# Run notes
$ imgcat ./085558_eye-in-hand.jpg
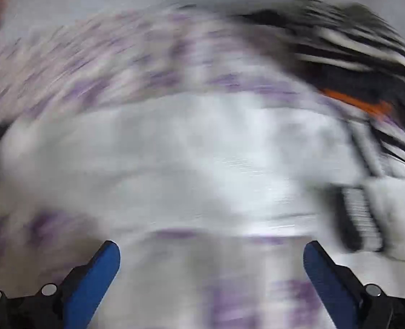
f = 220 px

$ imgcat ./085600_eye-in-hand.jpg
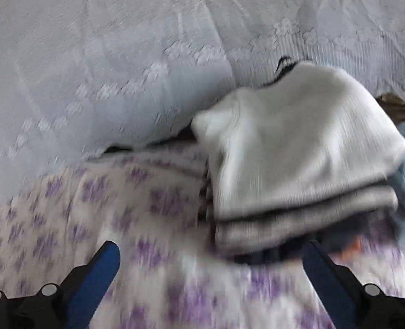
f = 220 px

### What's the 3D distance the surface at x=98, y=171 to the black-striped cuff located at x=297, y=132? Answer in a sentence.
The surface at x=98, y=171 and the black-striped cuff located at x=297, y=132 sit about 402 millimetres from each other.

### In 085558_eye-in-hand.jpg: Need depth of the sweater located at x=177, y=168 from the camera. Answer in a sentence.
Along the camera's viewing axis, the sweater located at x=177, y=168 is 160 millimetres out.

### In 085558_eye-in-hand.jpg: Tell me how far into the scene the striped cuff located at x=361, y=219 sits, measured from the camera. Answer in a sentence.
The estimated depth of the striped cuff located at x=361, y=219 from the camera is 160 millimetres.

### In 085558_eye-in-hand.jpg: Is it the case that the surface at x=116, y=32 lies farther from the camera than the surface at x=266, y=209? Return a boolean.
true

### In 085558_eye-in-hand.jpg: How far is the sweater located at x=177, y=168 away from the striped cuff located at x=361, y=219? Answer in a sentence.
From the sweater located at x=177, y=168 to the striped cuff located at x=361, y=219 it is 168 millimetres.

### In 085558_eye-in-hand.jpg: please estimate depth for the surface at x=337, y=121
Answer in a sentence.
Judging by eye, the surface at x=337, y=121 is 247 millimetres from the camera.

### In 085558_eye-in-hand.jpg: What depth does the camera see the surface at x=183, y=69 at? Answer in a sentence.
In camera coordinates, the surface at x=183, y=69 has a depth of 253 millimetres.

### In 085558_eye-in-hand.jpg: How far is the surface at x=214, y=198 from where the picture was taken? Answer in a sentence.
The surface at x=214, y=198 is at a depth of 152 millimetres.

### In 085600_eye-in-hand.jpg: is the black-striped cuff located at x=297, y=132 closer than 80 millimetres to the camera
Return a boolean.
false

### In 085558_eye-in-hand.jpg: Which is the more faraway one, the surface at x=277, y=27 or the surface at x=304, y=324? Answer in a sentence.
When the surface at x=277, y=27 and the surface at x=304, y=324 are compared by camera distance, the farther is the surface at x=277, y=27.

